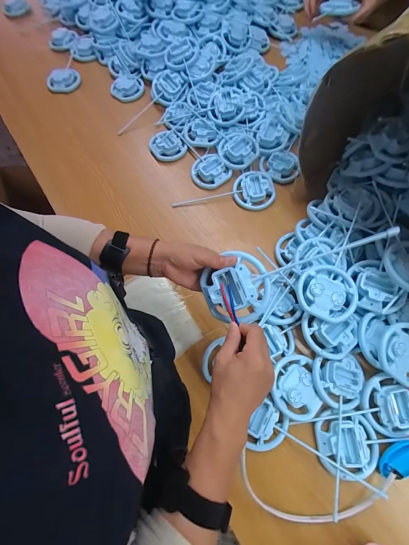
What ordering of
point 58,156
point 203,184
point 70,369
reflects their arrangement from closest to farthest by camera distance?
1. point 70,369
2. point 203,184
3. point 58,156

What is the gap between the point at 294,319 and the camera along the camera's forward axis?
0.485 meters

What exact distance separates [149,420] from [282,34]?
4.115ft

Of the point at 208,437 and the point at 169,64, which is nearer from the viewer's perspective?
the point at 208,437

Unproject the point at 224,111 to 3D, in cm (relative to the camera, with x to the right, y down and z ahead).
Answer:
(5.5, -44.0, 68.3)

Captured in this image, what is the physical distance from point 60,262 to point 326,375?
1.447 feet

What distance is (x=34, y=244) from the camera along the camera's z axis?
0.666 feet

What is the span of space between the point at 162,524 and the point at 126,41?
124.5 cm

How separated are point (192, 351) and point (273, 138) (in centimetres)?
56.6

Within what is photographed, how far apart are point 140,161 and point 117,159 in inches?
2.88

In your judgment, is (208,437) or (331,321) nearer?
(208,437)

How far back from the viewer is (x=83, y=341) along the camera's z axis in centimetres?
18.4

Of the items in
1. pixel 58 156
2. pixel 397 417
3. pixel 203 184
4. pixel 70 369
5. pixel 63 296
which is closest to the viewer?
pixel 70 369

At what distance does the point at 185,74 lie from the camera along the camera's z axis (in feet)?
2.494

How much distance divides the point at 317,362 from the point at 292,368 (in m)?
0.045

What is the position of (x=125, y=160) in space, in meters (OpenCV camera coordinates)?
(-0.228, -0.322, 0.721)

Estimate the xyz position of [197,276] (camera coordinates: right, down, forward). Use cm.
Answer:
(-1.2, 0.7, 39.0)

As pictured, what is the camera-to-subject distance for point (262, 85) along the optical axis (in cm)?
72.4

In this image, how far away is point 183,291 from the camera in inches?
21.44

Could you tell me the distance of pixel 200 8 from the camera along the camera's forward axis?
85.7cm

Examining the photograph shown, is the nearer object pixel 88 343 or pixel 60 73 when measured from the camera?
pixel 88 343

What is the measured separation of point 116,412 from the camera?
16.7cm

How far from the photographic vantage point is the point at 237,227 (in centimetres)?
60.7
